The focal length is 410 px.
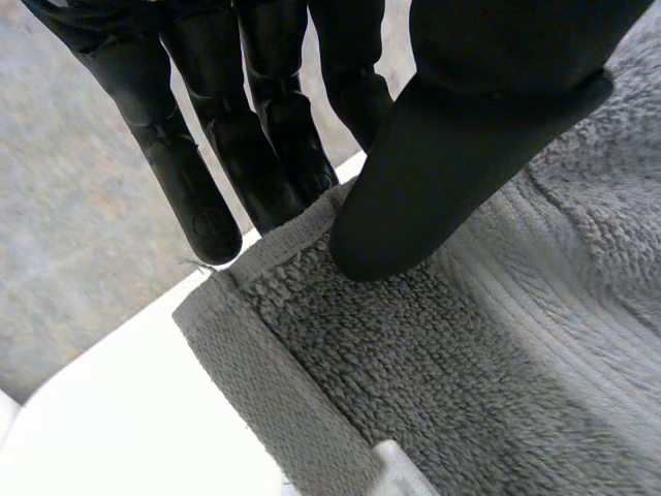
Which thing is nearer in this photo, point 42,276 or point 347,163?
point 42,276

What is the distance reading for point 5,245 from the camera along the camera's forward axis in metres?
0.528

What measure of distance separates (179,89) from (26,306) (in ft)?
1.212

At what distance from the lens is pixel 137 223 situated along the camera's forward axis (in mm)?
595

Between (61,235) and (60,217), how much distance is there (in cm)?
2.4

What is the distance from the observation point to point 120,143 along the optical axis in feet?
1.857

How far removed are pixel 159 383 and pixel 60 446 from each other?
0.120 metres

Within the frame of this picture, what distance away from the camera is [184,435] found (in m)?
0.372

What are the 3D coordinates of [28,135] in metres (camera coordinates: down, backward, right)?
(-0.149, -0.518, -0.391)

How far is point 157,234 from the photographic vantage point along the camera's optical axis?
23.99 inches

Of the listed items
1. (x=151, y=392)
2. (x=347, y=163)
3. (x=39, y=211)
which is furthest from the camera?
(x=347, y=163)

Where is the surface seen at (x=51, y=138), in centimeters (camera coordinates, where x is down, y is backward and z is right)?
(-14.8, -52.9, -37.0)

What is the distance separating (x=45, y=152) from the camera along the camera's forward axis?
0.530 metres

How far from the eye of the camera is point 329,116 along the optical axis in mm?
702

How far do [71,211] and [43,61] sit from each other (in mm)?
192

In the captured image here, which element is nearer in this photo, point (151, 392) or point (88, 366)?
point (151, 392)

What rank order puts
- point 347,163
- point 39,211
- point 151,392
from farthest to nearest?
point 347,163 > point 39,211 > point 151,392

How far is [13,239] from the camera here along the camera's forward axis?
1.742 ft

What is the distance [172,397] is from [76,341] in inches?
10.57

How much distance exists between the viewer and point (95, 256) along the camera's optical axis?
0.577m

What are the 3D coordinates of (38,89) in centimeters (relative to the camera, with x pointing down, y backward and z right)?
(-20.8, -51.5, -37.5)

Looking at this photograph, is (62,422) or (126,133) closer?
(62,422)

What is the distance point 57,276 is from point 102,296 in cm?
6.4
